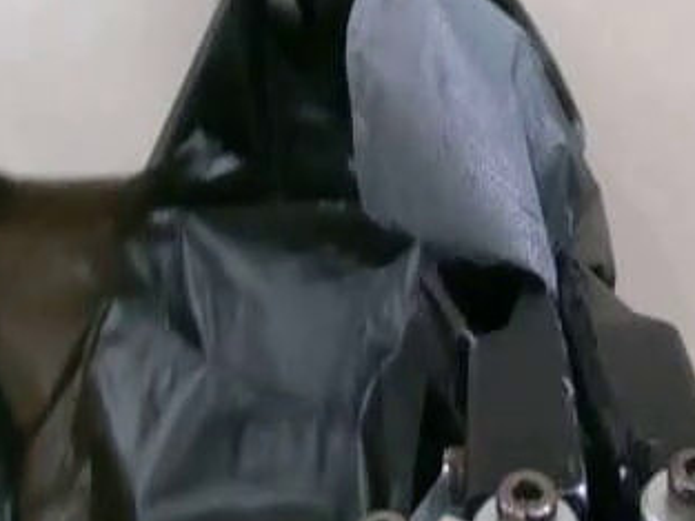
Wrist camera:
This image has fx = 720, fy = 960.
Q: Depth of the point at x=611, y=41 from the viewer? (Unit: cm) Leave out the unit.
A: 39.7
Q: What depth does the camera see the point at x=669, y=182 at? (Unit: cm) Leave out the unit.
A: 40.6
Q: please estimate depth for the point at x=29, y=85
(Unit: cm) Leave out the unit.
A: 50.0
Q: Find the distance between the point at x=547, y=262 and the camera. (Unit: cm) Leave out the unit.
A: 12.4
